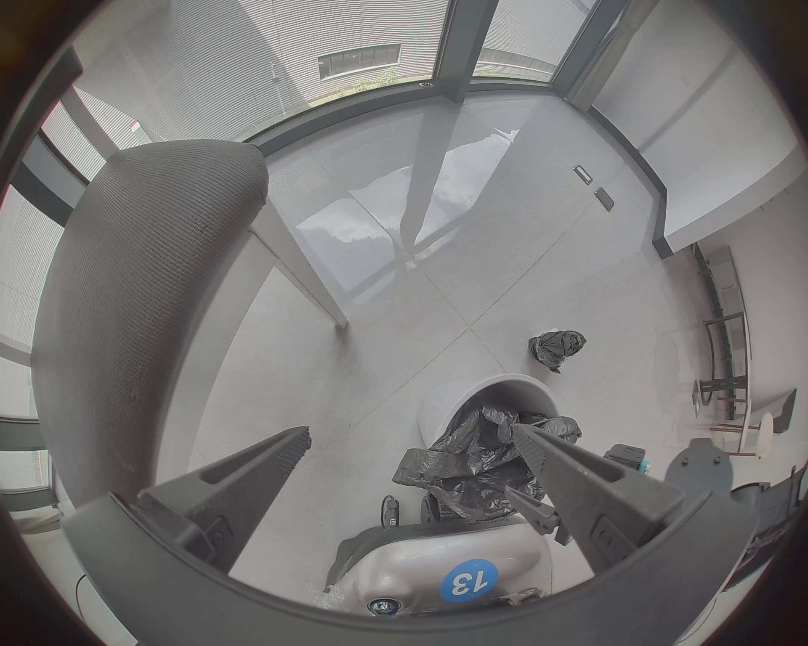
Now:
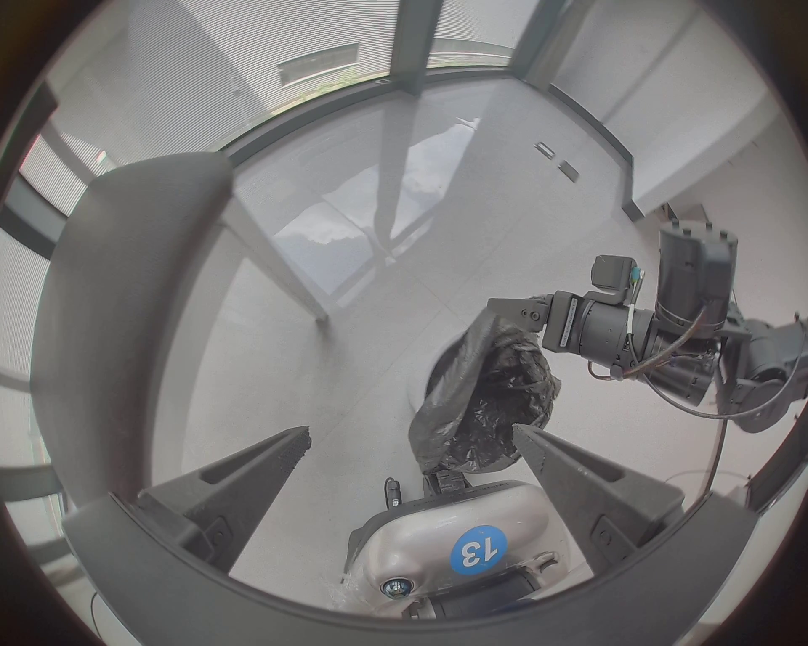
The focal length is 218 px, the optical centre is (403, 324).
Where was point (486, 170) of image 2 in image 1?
[521, 186]
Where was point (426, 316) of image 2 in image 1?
[446, 333]
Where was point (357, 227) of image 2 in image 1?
[381, 227]
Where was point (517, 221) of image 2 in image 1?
[548, 244]
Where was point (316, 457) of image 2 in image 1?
[317, 463]
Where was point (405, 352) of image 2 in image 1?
[421, 368]
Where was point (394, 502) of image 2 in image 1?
[391, 522]
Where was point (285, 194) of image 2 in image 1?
[313, 189]
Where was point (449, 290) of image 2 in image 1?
[472, 309]
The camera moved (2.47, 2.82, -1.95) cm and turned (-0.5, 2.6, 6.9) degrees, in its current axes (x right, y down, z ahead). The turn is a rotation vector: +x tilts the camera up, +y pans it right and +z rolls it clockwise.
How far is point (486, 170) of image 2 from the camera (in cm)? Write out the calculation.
Match in image 1: (521, 186)
Lens distortion: too large to triangulate
Depth ≈ 71.5 cm
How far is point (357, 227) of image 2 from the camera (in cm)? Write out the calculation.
Match in image 1: (381, 227)
Lens distortion: small
Corrected for the turn = (381, 227) rotated by (0.5, -2.6, -6.9) degrees = (359, 228)
Disparity in x = 359 - 357 = 2 px, too small to triangulate
Depth ≈ 58.7 cm
